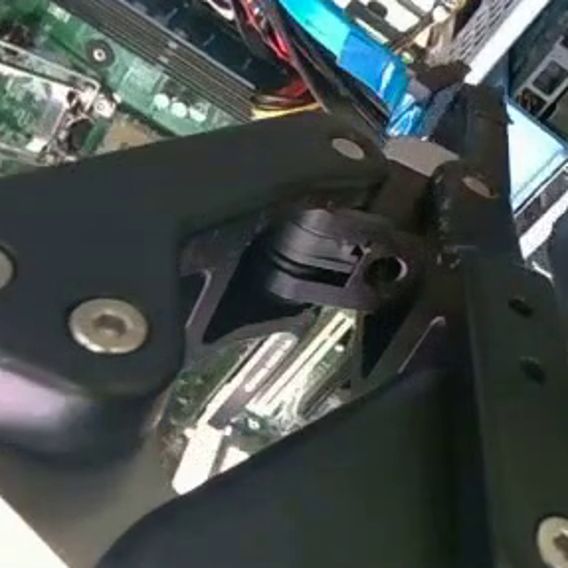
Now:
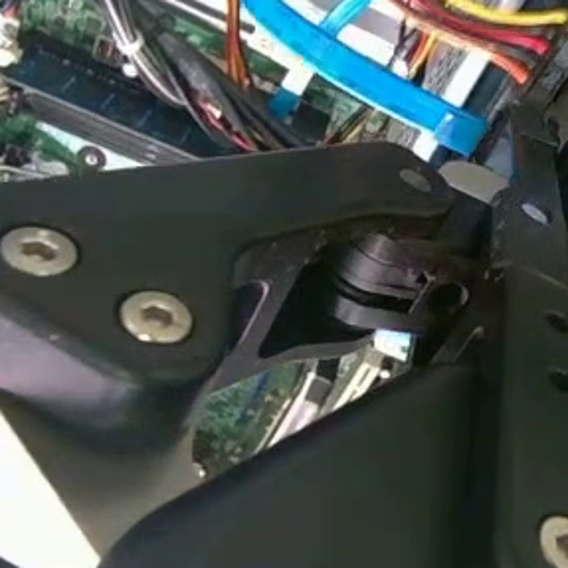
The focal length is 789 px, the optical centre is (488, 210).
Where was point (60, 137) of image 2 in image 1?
[71, 24]
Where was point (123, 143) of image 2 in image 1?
[140, 39]
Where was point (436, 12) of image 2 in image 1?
out of view
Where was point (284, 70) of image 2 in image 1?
out of view
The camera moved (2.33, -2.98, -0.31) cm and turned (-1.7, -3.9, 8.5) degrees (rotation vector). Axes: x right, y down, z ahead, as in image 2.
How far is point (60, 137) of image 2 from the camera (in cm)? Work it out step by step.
Same point in image 1: (71, 24)
Lens distortion: small
Corrected for the turn = (71, 24) rotated by (1.7, 3.9, -8.5) degrees = (111, 64)
Shift in y = 64 - 137 = -73 px
Pixels from centre = 64 - 210 = -146 px
Depth = (focal length * move down - pixels from centre * move ahead) / shift = (789 * (-2.98) - (-146) * (-0.31)) / (-73) = (-2351.22 - 45.26) / (-73) = -2396.48 / (-73) = 32.8 cm
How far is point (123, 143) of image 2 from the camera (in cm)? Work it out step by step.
Same point in image 1: (140, 39)
Lens distortion: small
Corrected for the turn = (140, 39) rotated by (1.7, 3.9, -8.5) degrees = (178, 68)
Shift in y = 68 - 143 = -75 px
Pixels from centre = 68 - 210 = -142 px
Depth = (focal length * move down - pixels from centre * move ahead) / shift = (789 * (-2.98) - (-142) * (-0.31)) / (-75) = (-2351.22 - 44.02) / (-75) = -2395.24 / (-75) = 31.9 cm
